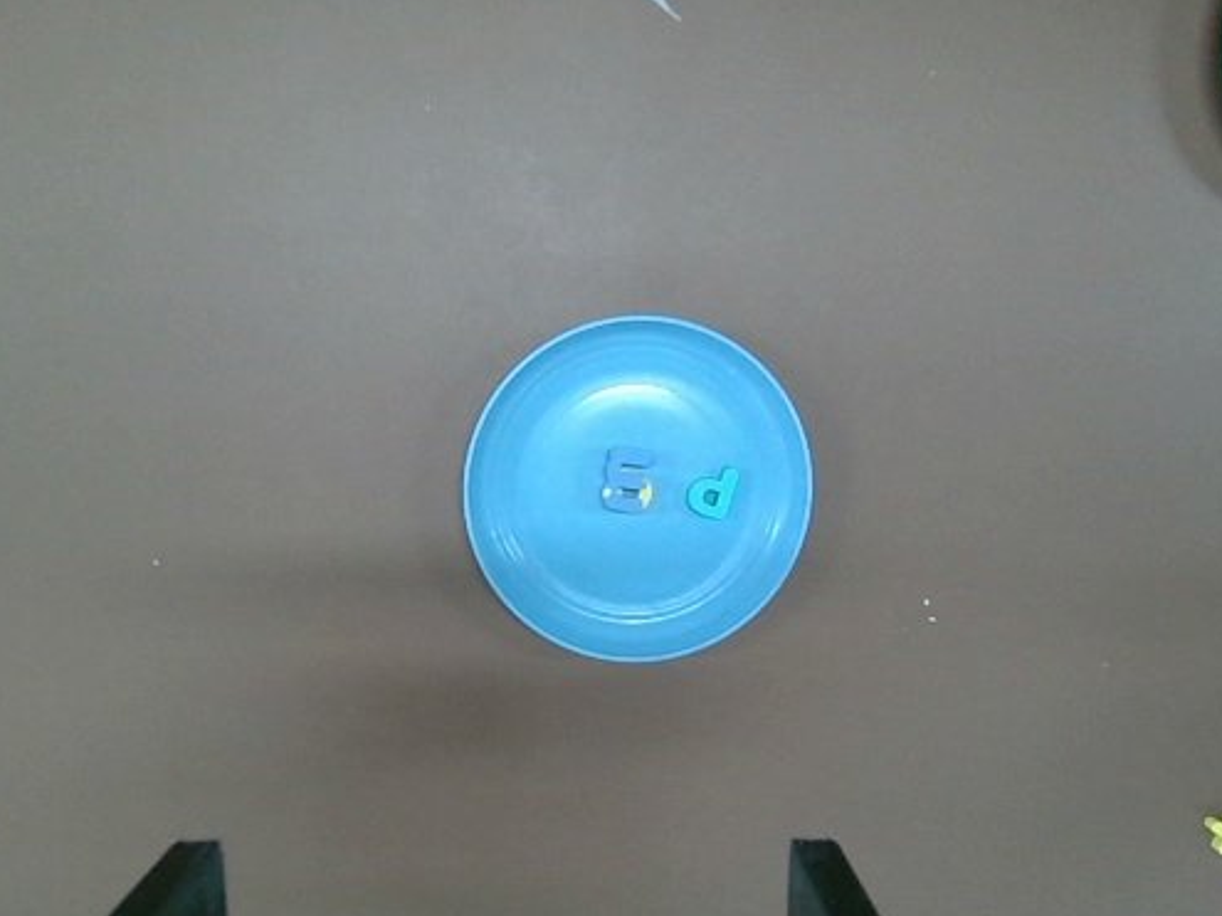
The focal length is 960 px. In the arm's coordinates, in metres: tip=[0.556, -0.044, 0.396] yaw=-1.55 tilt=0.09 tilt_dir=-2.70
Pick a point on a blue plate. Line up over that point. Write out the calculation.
Blue plate: pixel (638, 470)
Going straight down, the gripper lands at: (527, 492)
Gap right in the image ≈ 0.064 m
Gap up in the image ≈ 0.011 m
Image right, in the arm's axes = (cos(yaw), sin(yaw)) = (cos(-1.55), sin(-1.55)) = (0.021, -1.000)
Image up, in the arm's axes = (-sin(yaw), cos(yaw)) = (1.000, 0.021)
Move = gap right × image right + gap up × image up = 0.064 × (0.021, -1.000) + 0.011 × (1.000, 0.021) = (0.012, -0.064) m
Goal = tip + move = (0.556, -0.044) + (0.012, -0.064) = (0.568, -0.108) m
Distance to move = √(0.012² + (-0.064)²) = 0.065 m
Lined up to begin with (within 0.02 m)? 0.065 ≥ 0.02, so no
